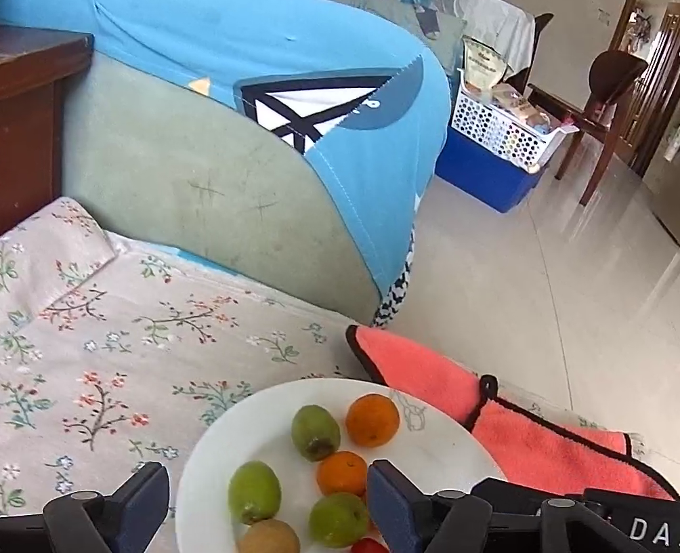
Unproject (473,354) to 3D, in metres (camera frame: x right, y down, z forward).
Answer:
(0.279, 0.154, 1.016)

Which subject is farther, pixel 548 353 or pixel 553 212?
pixel 553 212

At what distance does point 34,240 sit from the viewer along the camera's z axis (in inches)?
13.22

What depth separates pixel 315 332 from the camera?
398 millimetres

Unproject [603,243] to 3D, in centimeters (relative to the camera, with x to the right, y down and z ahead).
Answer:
(112.4, -17.3, 194.8)

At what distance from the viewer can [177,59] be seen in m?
0.35

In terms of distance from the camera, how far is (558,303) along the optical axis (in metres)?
1.33

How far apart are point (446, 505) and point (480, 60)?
172.5 centimetres

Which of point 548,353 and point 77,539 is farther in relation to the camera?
point 548,353

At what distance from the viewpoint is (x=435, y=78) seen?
0.35 meters

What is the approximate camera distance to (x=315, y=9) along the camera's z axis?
1.101 feet

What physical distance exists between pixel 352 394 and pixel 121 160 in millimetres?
278

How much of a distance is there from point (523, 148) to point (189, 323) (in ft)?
4.96

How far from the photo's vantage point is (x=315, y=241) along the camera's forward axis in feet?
1.34

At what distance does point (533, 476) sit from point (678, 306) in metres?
1.94

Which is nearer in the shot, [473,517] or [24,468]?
[473,517]

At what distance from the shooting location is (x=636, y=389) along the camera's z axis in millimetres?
1126

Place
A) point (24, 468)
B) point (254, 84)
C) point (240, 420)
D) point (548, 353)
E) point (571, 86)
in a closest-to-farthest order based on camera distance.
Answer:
point (24, 468) < point (240, 420) < point (254, 84) < point (548, 353) < point (571, 86)

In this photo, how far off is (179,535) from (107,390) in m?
0.11

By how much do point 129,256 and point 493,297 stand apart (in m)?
1.00

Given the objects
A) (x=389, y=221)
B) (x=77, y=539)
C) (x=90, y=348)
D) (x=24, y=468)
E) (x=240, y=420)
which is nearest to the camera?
(x=77, y=539)

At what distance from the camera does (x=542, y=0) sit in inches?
147.74

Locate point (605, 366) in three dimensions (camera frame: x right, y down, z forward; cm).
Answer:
(68.4, 20.2, 115.5)
